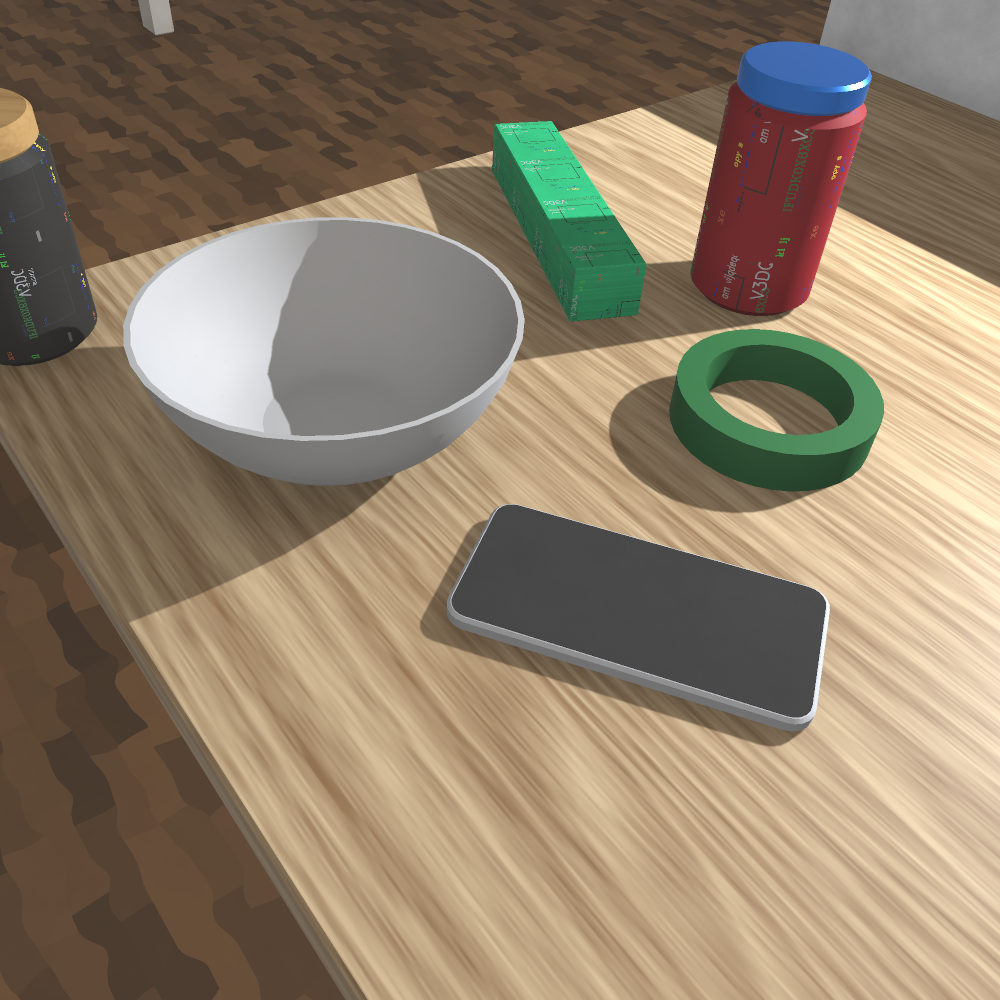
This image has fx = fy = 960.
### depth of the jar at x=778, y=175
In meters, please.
about 0.522m

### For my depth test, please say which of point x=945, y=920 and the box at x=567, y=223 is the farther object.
the box at x=567, y=223

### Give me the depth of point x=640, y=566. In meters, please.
about 0.425m

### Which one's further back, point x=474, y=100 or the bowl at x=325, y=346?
point x=474, y=100

